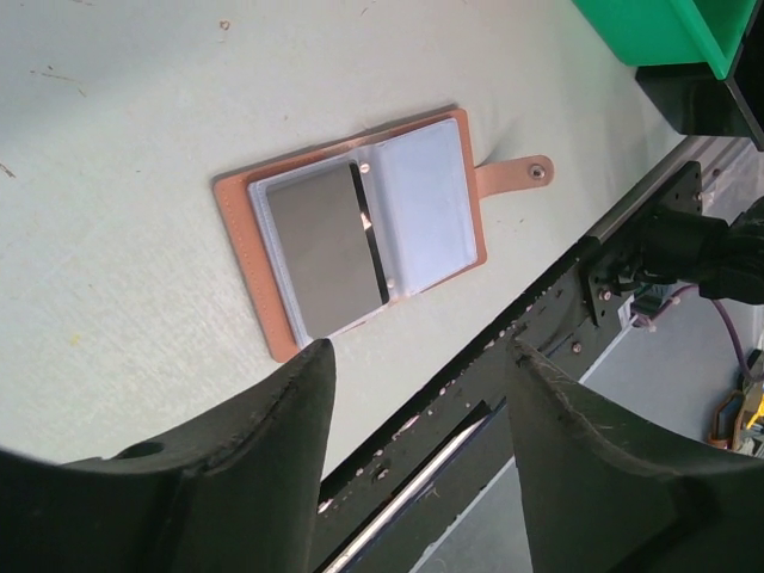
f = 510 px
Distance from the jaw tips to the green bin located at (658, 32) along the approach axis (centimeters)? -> Roughly 27.7 cm ahead of the tips.
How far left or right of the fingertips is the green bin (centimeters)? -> For the green bin: 16.4 cm right.
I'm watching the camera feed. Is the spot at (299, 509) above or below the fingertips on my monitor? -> In the picture, the spot at (299, 509) is below the fingertips.
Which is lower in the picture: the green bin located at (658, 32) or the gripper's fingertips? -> The gripper's fingertips are lower in the picture.
